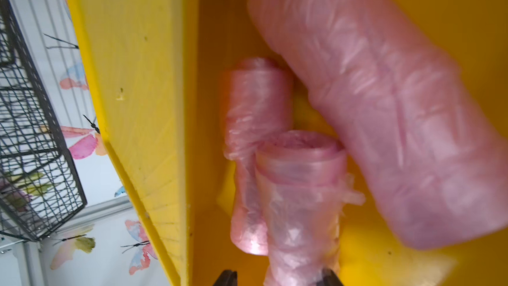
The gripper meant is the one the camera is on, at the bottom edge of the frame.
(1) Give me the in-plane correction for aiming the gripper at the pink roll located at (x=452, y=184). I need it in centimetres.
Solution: 4.5 centimeters to the right and 6.3 centimeters up, then it's aligned.
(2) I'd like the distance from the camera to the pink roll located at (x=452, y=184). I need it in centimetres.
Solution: I'd estimate 5.0 centimeters.
